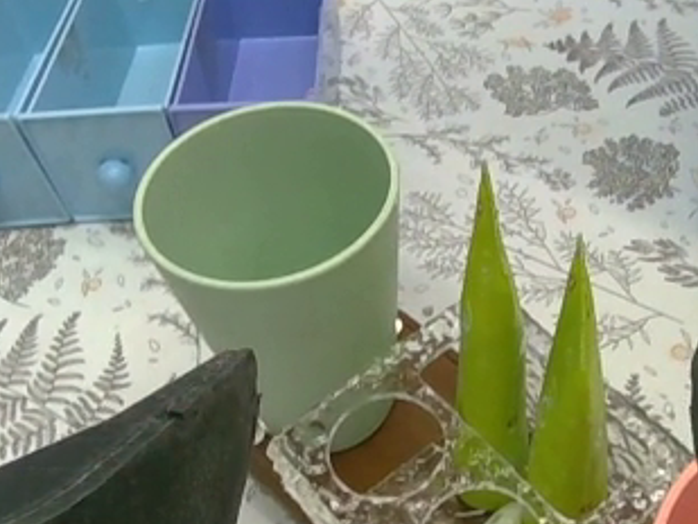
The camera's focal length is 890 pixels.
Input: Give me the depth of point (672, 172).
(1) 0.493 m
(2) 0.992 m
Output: (1) 0.493 m
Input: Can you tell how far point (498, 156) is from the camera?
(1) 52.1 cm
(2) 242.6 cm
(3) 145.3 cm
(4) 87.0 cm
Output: (1) 52.1 cm
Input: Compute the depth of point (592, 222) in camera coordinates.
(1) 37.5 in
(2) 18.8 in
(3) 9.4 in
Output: (2) 18.8 in
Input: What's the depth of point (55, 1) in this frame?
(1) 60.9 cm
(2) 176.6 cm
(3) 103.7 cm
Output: (1) 60.9 cm
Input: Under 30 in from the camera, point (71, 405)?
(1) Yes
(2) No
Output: (1) Yes
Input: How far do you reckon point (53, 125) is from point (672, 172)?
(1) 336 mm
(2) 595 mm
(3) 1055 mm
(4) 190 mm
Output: (1) 336 mm
